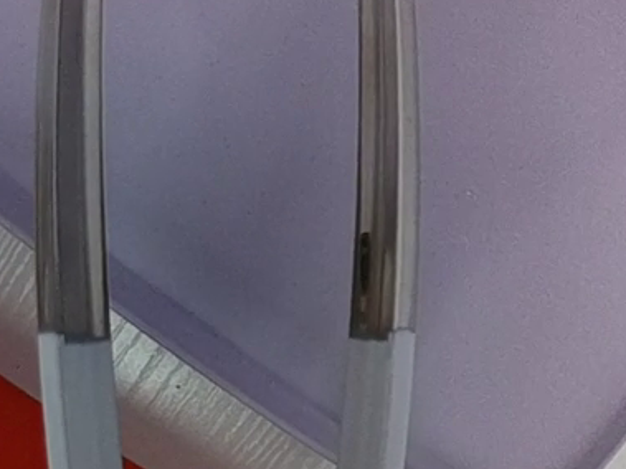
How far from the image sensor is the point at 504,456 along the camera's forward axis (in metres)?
0.20

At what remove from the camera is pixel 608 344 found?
0.20m

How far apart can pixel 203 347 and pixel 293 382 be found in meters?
0.03

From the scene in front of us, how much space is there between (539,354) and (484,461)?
46 mm

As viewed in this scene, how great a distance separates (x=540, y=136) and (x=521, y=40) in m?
0.03

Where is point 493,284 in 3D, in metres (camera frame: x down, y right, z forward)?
(0.016, 0.062, 0.188)

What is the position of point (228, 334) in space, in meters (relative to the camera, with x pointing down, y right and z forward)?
(0.032, -0.027, 0.177)

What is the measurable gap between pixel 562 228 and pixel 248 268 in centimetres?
11.0

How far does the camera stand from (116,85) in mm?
161

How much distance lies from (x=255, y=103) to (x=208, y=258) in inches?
1.95

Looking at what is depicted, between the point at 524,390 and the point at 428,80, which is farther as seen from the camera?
the point at 524,390

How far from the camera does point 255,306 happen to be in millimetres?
177

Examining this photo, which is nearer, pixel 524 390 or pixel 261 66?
pixel 261 66

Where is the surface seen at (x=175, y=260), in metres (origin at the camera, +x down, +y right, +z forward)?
(0.008, -0.042, 0.171)

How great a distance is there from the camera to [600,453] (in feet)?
0.67

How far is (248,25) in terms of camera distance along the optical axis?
164 mm

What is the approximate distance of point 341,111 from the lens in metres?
0.17

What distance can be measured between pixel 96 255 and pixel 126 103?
11.9 centimetres

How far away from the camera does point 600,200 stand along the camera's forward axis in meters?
0.19

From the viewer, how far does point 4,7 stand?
15.1 centimetres
